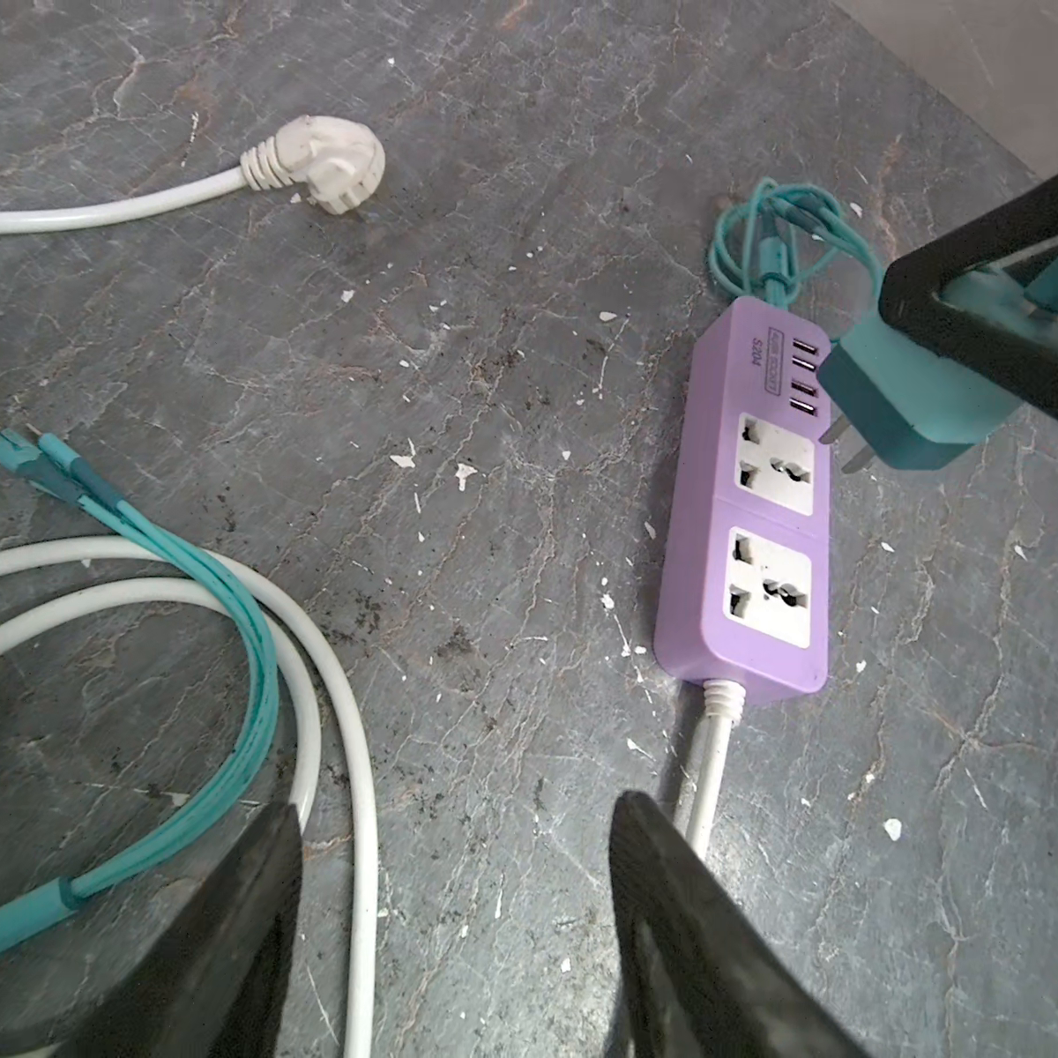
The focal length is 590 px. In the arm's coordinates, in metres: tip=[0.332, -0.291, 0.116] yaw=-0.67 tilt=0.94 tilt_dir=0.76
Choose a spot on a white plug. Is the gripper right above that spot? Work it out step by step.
White plug: at (321, 152)
Spot straight below the gripper: (393, 829)
Gap right in the image ≈ -0.042 m
Gap up in the image ≈ 0.224 m
Image right, in the arm's axes = (cos(yaw), sin(yaw)) = (cos(-0.67), sin(-0.67)) = (0.784, -0.621)
Image up, in the arm's axes = (-sin(yaw), cos(yaw)) = (0.621, 0.784)
Move = gap right × image right + gap up × image up = -0.042 × (0.784, -0.621) + 0.224 × (0.621, 0.784) = (0.106, 0.202) m
Target = tip + move = (0.332, -0.291) + (0.106, 0.202) = (0.438, -0.089) m
Length of the move = √(0.106² + 0.202²) = 0.228 m
Lined up (within 0.02 m)? 0.228 ≥ 0.02, so no
